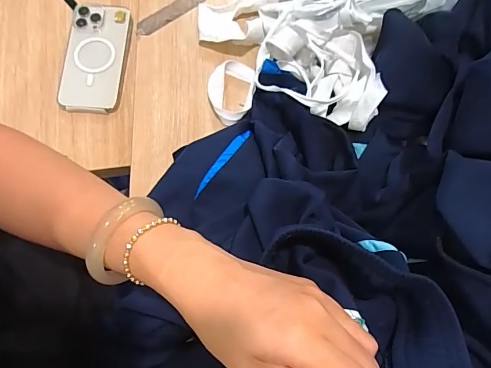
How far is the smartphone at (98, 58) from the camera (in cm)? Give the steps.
Opposite edges: (106, 5), (85, 112)
Physical size across the view ≈ 14.7 cm
Size in pixels = √((106 - 85)² + (112 - 5)²) = 109 px
Focal length ≈ 370 px
Distance = focal length × physical size / size in pixels = 370 × 14.7 / 109 = 49.9 cm
